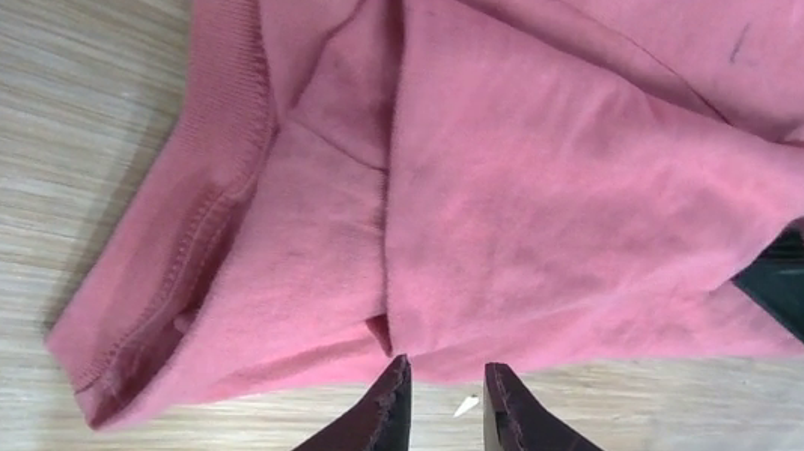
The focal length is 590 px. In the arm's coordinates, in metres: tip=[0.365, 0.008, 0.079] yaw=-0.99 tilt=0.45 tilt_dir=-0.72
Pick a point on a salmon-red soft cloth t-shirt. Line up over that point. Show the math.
Salmon-red soft cloth t-shirt: at (459, 149)
Where the gripper would land: (390, 264)
Offset right in the image ≈ 0.024 m
Offset up in the image ≈ 0.032 m
Image right, in the arm's axes = (cos(yaw), sin(yaw)) = (cos(-0.99), sin(-0.99)) = (0.549, -0.836)
Image up, in the arm's axes = (-sin(yaw), cos(yaw)) = (0.836, 0.549)
Move = offset right × image right + offset up × image up = 0.024 × (0.549, -0.836) + 0.032 × (0.836, 0.549) = (0.040, -0.002) m
Target = tip + move = (0.365, 0.008) + (0.040, -0.002) = (0.405, 0.006) m
Length of the move = √(0.040² + (-0.002)²) = 0.040 m
Already lined up (within 0.02 m)? 0.040 ≥ 0.02, so no
